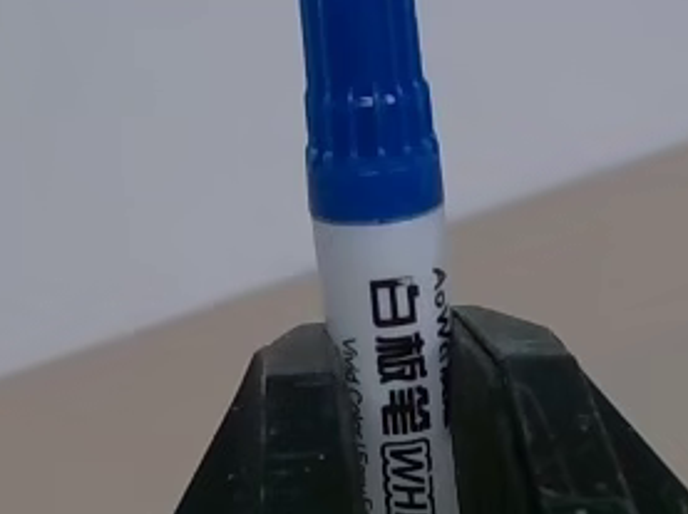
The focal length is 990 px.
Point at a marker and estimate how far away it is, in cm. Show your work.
Location: (373, 137)
Edge pixels: (333, 344), (450, 334)
Span in the image = √((450 - 333)² + (344 - 334)²) = 117 px
True span ≈ 1.1 cm
Distance = focal length · true span / span in the image = 990 · 1.1 / 117 = 9.3 cm
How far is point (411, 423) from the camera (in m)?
0.10
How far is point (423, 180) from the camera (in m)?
0.09
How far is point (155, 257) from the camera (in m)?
0.59
